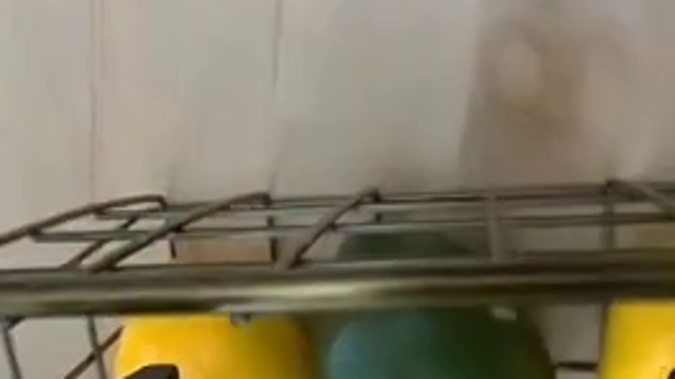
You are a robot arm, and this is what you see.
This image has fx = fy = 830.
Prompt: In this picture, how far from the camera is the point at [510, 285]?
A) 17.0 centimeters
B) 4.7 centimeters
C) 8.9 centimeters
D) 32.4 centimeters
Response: C

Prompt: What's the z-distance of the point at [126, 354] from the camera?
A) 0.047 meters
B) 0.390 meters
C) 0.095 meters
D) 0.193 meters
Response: D

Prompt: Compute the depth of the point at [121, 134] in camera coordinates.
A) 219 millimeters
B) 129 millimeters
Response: A

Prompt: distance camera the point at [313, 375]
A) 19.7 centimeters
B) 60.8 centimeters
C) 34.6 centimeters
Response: A

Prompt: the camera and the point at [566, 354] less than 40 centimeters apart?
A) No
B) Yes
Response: B

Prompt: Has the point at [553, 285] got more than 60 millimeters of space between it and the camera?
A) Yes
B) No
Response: A

